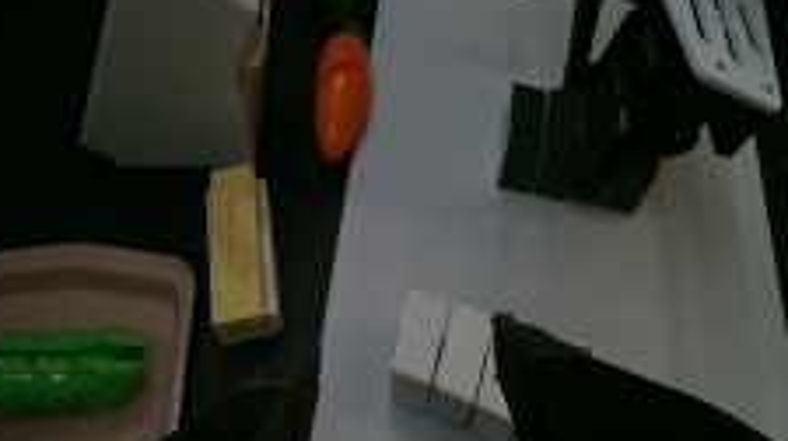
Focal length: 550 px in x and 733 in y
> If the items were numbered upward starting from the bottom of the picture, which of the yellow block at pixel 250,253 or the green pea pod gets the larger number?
The yellow block.
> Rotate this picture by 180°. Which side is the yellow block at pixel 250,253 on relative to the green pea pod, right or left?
Left.
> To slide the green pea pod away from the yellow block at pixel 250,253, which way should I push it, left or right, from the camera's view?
Left.
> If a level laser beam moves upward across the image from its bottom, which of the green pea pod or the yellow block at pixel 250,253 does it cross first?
The green pea pod.
